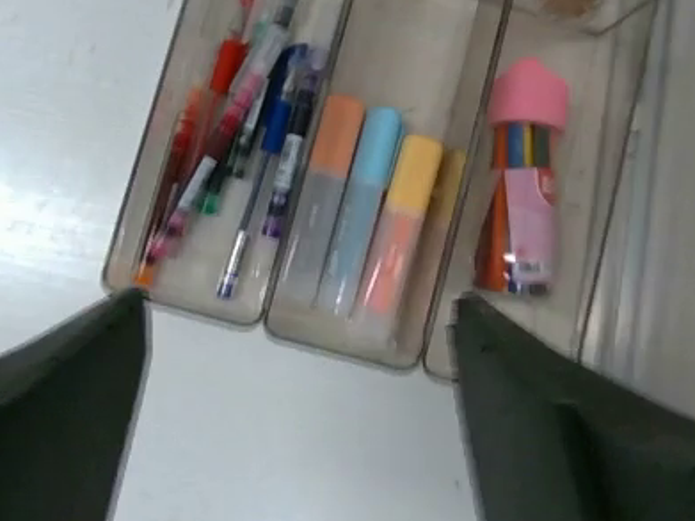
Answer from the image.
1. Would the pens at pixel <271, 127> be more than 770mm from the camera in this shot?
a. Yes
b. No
b.
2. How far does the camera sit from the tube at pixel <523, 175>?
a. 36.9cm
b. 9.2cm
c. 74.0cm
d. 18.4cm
a.
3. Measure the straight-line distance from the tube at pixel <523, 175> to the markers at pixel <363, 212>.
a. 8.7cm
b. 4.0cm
a.
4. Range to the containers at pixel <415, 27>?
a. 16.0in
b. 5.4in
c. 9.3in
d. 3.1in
a.
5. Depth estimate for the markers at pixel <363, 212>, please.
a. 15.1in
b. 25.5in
a.
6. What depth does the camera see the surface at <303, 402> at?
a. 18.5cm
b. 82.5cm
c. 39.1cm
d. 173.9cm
c.
